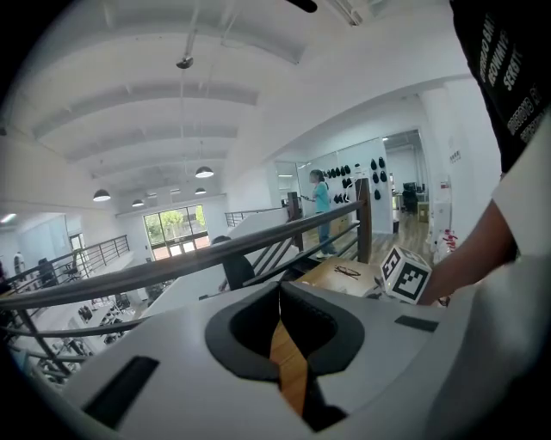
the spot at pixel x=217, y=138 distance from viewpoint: 3.641 m
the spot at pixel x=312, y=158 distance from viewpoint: 3.958 m
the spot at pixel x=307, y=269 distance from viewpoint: 2.243 m
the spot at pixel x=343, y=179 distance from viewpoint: 3.311 m
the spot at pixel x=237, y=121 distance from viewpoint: 3.213 m
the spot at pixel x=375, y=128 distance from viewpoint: 1.946 m
